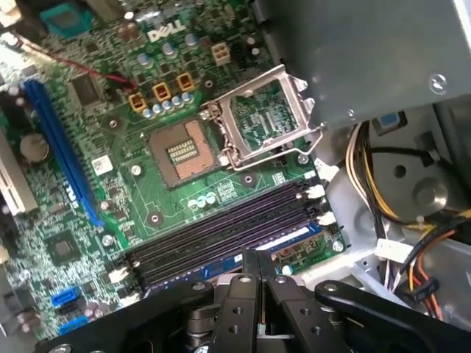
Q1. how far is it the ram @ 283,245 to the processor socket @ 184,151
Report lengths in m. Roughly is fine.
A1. around 0.10 m

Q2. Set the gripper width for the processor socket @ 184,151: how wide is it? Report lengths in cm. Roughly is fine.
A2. around 4 cm

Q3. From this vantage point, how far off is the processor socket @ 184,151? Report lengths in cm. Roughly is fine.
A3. around 21 cm

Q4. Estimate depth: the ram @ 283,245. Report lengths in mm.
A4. around 193 mm

